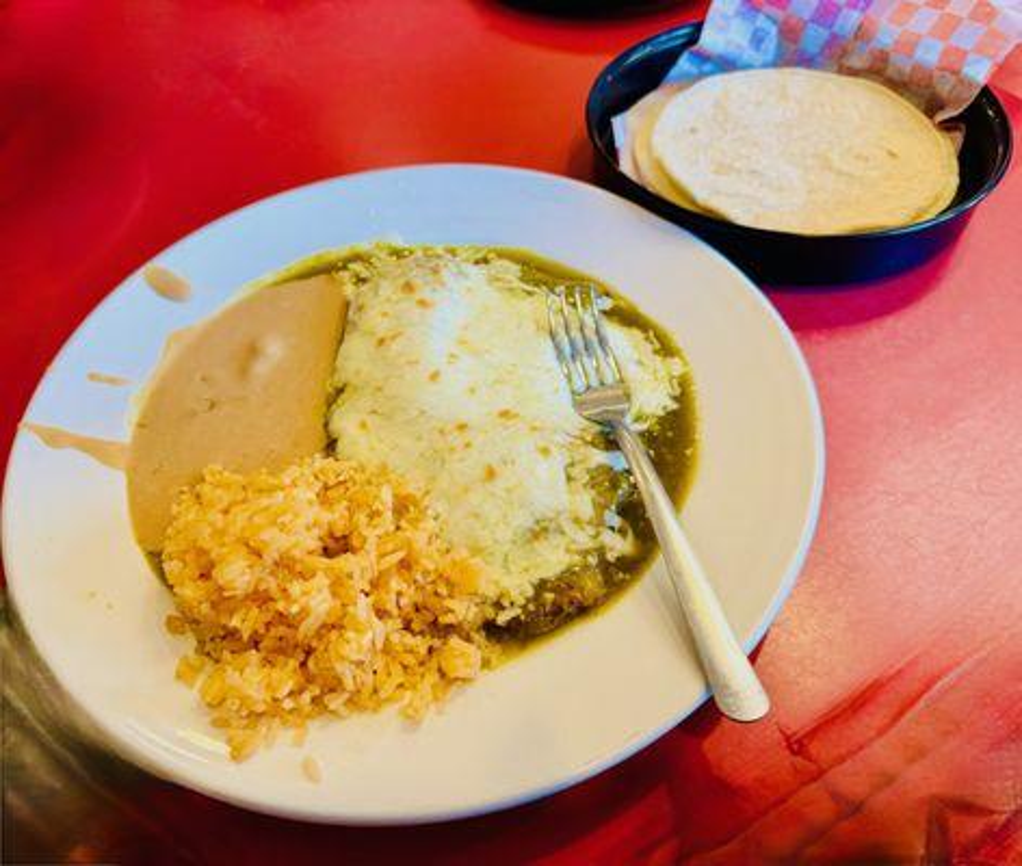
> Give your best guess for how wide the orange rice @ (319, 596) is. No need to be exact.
Roughly 12 cm.
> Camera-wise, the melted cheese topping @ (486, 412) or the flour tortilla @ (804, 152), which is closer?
The melted cheese topping.
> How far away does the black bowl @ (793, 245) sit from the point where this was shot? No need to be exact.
Roughly 58 cm.
